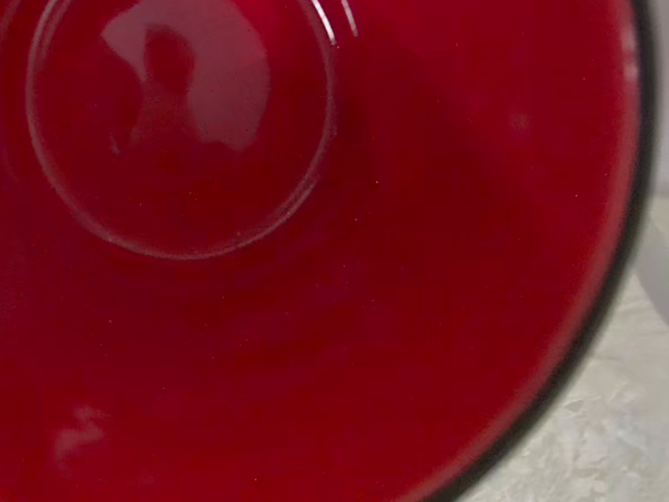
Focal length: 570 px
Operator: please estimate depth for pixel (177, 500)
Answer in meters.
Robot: Estimated at 0.071 m.
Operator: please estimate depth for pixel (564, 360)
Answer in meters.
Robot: Estimated at 0.074 m.
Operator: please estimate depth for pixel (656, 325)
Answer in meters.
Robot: Estimated at 0.246 m.
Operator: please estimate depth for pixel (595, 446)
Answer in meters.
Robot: Estimated at 0.245 m.
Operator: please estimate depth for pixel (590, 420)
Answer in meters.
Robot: Estimated at 0.244 m.
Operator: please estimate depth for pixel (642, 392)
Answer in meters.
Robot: Estimated at 0.246 m.
